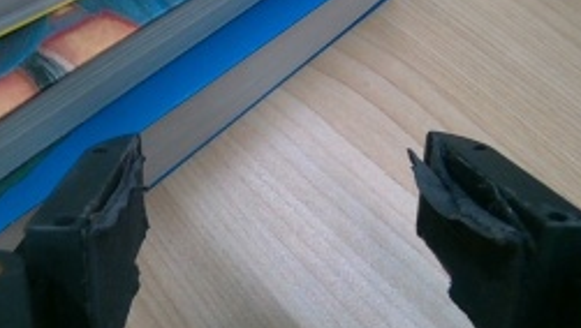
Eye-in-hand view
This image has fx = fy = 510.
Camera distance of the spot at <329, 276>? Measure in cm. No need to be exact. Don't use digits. fourteen centimetres
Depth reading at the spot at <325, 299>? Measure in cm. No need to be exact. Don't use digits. fourteen centimetres
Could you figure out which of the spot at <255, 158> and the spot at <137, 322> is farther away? the spot at <255, 158>
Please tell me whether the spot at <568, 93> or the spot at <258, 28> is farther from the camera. the spot at <568, 93>
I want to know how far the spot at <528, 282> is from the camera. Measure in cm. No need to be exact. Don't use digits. seven centimetres
